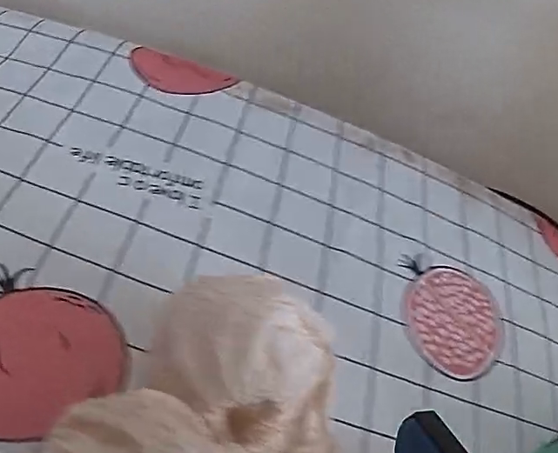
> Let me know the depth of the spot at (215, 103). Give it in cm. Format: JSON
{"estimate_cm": 30.3}
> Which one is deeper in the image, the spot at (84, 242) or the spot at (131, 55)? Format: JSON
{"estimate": "spot at (131, 55)"}
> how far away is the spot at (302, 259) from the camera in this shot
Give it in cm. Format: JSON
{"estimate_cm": 24.9}
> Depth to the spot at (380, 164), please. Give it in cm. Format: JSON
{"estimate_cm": 31.9}
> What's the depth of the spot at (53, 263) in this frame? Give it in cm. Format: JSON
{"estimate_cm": 20.0}
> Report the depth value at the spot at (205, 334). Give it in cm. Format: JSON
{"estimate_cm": 15.2}
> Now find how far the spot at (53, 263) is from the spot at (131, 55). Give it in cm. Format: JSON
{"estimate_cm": 16.3}
